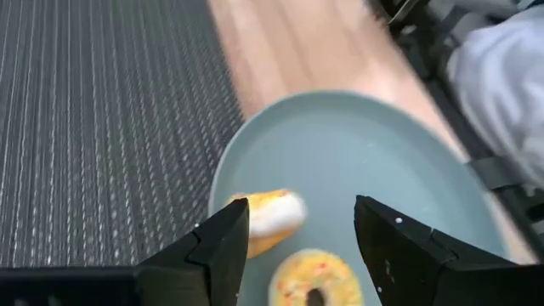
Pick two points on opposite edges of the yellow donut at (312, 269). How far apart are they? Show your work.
True size ≈ 4.4 cm
Edges: (273, 277), (356, 277)
Size in pixels = 356 - 273 = 83 px
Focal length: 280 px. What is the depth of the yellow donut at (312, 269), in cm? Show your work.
Depth = focal length · true size / size in pixels = 280 · 4.4 / 83 = 14.8 cm
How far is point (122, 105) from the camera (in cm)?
18.1
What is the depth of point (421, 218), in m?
0.192
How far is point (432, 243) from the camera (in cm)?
6.6
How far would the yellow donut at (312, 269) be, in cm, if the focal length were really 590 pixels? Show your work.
Depth = focal length · true size / size in pixels = 590 · 4.4 / 83 = 31.3 cm
